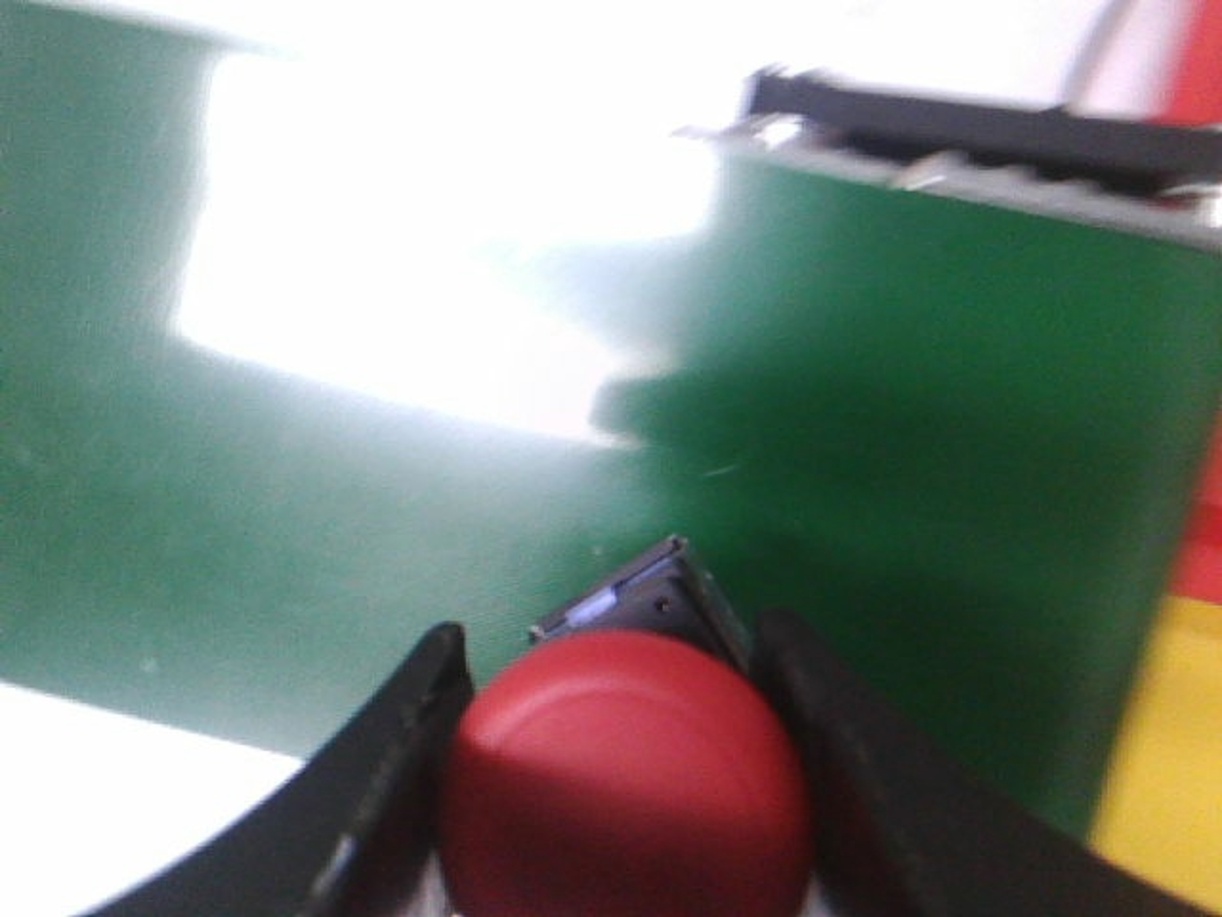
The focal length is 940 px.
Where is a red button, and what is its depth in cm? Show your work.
Pixel: (625, 774)
Edge pixels: (447, 773), (800, 773)
Size in pixels = 800 - 447 = 353 px
Physical size ≈ 3.4 cm
Distance = focal length × physical size / size in pixels = 940 × 3.4 / 353 = 9.1 cm
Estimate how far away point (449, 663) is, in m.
0.10
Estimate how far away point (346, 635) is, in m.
0.21
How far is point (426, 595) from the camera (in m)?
0.21
